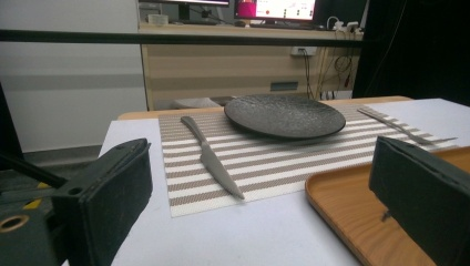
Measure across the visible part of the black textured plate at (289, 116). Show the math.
Actual span ~ 20.0 cm
Edges: (225, 112), (345, 120)
Apparent span = sqrt((345 - 225)**2 + (120 - 112)**2) = 120 px
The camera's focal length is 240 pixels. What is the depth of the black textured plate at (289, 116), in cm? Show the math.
Distance = focal length * actual span / apparent span = 240 * 20.0 / 120 = 40.0 cm
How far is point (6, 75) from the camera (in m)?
1.112
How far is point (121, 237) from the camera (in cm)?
7.1
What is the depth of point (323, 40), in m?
1.266
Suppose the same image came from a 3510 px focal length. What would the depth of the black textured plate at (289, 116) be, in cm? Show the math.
Distance = focal length * actual span / apparent span = 3510 * 20.0 / 120 = 585.0 cm
